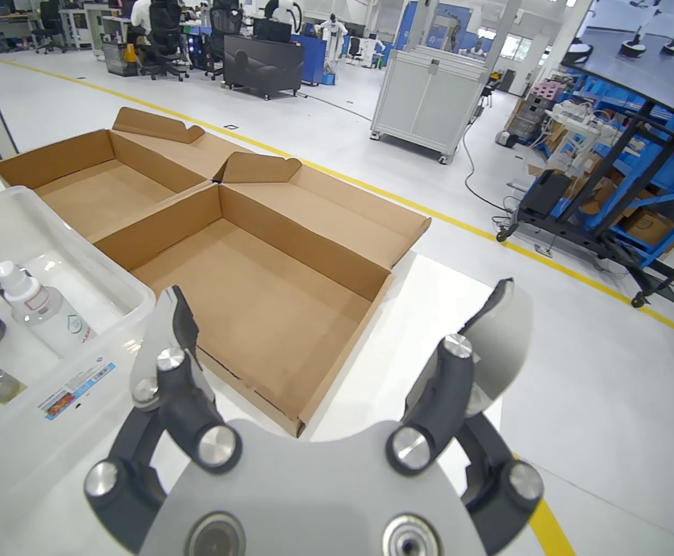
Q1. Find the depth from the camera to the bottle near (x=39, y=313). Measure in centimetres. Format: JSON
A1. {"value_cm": 19.7}

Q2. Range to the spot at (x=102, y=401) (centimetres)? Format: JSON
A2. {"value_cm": 23.1}

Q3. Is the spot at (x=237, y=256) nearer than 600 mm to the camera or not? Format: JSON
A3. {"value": true}

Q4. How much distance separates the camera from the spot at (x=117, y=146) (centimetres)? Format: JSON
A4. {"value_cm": 49.8}

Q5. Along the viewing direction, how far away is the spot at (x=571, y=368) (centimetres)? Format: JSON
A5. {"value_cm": 117.3}

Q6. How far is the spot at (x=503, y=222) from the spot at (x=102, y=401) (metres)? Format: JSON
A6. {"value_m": 2.383}

